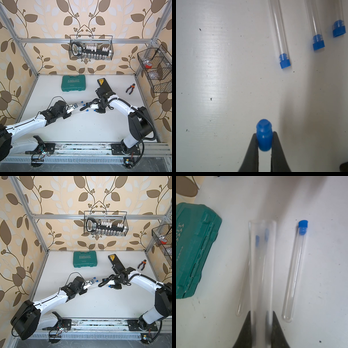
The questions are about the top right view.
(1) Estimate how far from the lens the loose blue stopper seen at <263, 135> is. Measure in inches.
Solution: 3.2 in
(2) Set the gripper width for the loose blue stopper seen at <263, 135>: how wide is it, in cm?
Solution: 1.5 cm
